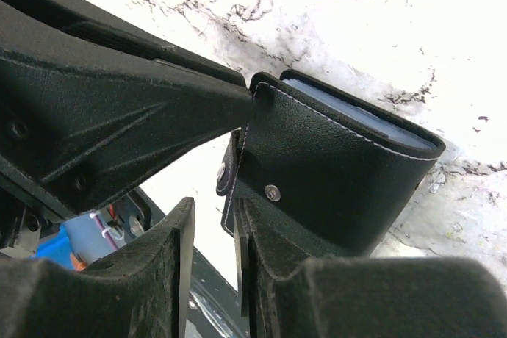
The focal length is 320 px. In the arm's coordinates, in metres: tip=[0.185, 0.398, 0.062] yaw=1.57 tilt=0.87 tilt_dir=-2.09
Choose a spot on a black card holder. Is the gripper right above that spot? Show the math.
Black card holder: at (330, 161)
Going straight down, the gripper lands at: (245, 186)
Offset right in the image ≈ 0.042 m
Offset up in the image ≈ 0.029 m
Image right, in the arm's axes = (cos(yaw), sin(yaw)) = (cos(1.57), sin(1.57)) = (0.001, 1.000)
Image up, in the arm's axes = (-sin(yaw), cos(yaw)) = (-1.000, 0.001)
Move = offset right × image right + offset up × image up = 0.042 × (0.001, 1.000) + 0.029 × (-1.000, 0.001) = (-0.029, 0.042) m
New position = tip + move = (0.185, 0.398) + (-0.029, 0.042) = (0.156, 0.440) m
Distance to move = √((-0.029)² + 0.042²) = 0.051 m
Lined up (within 0.02 m)? 0.051 ≥ 0.02, so no
